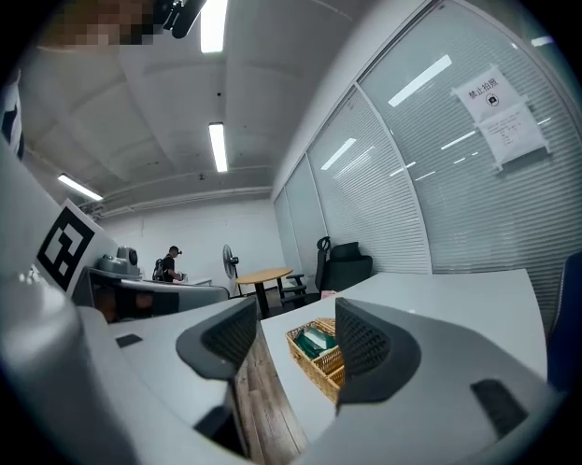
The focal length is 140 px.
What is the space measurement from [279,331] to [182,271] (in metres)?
3.42

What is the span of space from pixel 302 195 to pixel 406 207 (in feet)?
5.17

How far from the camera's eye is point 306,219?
2.15m

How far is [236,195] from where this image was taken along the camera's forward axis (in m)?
3.62

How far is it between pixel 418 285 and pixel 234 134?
3.54 m

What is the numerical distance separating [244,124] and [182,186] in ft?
7.29

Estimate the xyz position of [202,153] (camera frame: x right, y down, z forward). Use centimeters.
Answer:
(-208.0, -183.9, 273.0)

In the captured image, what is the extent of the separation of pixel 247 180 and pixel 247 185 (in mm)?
136

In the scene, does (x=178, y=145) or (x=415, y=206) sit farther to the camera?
(x=178, y=145)

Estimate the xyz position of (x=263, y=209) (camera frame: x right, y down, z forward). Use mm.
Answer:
(-732, -618, 3743)

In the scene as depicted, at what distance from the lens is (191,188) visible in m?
3.10

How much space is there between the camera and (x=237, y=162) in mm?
3341

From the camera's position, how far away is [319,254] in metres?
1.69

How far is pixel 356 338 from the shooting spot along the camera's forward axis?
67 millimetres

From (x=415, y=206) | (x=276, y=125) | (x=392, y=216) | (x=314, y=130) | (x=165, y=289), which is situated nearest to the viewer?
(x=165, y=289)

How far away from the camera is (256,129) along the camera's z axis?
245.0 cm

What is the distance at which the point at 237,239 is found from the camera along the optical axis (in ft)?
11.12

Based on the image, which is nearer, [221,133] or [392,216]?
[392,216]

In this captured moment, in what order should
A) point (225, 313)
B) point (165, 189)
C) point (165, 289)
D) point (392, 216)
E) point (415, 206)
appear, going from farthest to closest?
point (165, 189) > point (392, 216) > point (415, 206) > point (165, 289) > point (225, 313)

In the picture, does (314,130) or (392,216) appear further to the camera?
(314,130)

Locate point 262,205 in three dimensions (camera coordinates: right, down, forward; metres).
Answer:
(-0.787, -0.723, 3.753)

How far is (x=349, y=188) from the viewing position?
1.25 m

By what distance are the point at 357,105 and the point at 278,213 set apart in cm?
273.9
